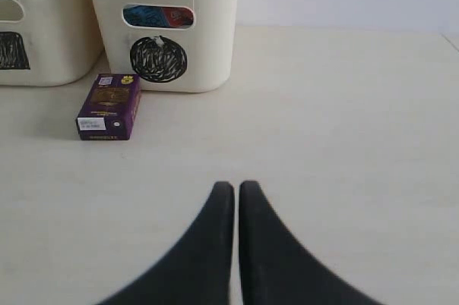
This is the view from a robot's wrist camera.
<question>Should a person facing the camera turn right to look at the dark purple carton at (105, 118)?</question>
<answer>yes</answer>
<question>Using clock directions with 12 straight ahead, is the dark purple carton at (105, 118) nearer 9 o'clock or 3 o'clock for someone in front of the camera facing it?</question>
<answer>3 o'clock</answer>
